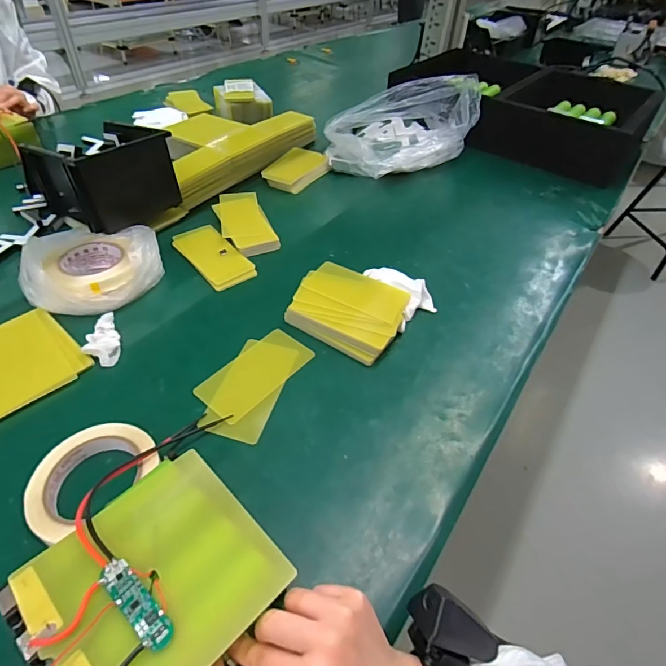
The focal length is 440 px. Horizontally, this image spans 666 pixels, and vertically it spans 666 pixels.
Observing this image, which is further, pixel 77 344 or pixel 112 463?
pixel 77 344

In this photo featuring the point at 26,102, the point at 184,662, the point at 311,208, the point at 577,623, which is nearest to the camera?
the point at 184,662

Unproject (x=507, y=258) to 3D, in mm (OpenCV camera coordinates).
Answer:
(281, -123, 708)

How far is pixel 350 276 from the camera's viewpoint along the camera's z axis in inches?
24.04

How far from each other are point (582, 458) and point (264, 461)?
4.191ft

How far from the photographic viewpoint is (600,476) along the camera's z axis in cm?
136.0

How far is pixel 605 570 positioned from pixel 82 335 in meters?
1.530

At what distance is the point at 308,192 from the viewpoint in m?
0.837

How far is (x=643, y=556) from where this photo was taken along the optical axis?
130.3cm

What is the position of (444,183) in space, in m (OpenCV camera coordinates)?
(0.237, -0.320, 0.916)

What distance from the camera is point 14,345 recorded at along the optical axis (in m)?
0.531

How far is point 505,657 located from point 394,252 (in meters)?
0.524

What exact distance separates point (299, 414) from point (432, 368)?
0.173 metres

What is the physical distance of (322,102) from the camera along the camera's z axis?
1489mm

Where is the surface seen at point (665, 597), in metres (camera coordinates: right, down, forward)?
(0.909, 0.720, 1.275)

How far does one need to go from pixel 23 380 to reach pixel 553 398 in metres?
1.438

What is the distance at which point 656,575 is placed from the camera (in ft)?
4.226

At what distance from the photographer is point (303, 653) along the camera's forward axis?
0.944 feet

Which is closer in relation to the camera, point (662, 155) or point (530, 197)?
point (530, 197)

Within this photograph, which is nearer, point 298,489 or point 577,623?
point 298,489

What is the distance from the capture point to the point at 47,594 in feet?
0.975

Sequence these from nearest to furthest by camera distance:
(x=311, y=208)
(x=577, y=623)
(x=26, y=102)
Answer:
(x=311, y=208)
(x=26, y=102)
(x=577, y=623)

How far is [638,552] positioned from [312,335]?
1.316m
